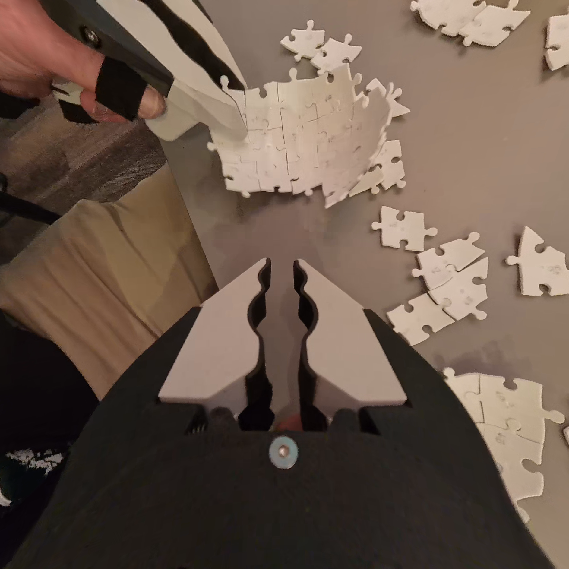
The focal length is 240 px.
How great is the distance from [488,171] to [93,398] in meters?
0.349

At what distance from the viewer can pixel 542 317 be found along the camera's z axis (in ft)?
0.469

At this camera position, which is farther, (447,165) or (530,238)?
(447,165)

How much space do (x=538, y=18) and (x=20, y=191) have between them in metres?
2.028

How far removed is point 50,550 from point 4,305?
31.0 cm

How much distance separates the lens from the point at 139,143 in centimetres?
117.0

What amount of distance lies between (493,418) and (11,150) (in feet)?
7.464

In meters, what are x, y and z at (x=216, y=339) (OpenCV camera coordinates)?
(-0.022, 0.018, 0.080)

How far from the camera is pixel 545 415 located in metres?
0.124

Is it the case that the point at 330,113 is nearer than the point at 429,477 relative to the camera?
No

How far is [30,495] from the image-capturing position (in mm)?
143

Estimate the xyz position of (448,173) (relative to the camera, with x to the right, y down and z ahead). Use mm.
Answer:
(111, -76, 167)

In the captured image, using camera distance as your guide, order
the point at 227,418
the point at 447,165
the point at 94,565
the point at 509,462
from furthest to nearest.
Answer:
1. the point at 447,165
2. the point at 509,462
3. the point at 227,418
4. the point at 94,565

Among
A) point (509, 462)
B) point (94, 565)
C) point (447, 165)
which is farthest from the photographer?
point (447, 165)

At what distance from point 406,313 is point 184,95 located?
19.3cm

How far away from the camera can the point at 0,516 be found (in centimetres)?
13.0

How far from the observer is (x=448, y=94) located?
17.4cm

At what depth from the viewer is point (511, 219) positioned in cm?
15.4

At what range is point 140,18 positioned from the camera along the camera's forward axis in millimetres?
130

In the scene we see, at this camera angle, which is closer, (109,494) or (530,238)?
(109,494)

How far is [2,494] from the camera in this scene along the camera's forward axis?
13.2cm

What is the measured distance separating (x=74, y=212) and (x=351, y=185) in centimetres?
30.4

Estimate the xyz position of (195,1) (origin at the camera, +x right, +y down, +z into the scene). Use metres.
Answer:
(-0.059, -0.185, 0.159)
